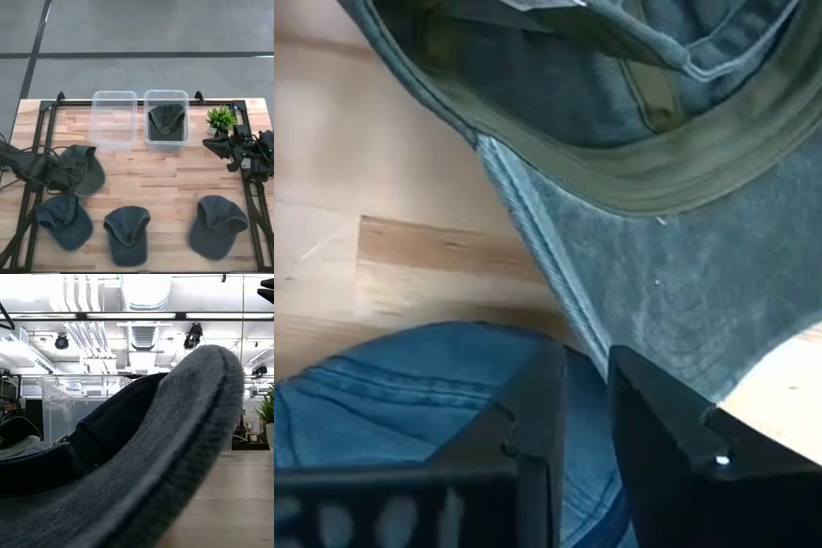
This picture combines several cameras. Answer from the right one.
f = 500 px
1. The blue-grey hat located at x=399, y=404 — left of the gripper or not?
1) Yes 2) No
1
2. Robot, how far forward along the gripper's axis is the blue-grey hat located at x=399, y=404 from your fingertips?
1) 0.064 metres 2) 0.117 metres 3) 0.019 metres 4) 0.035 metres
1
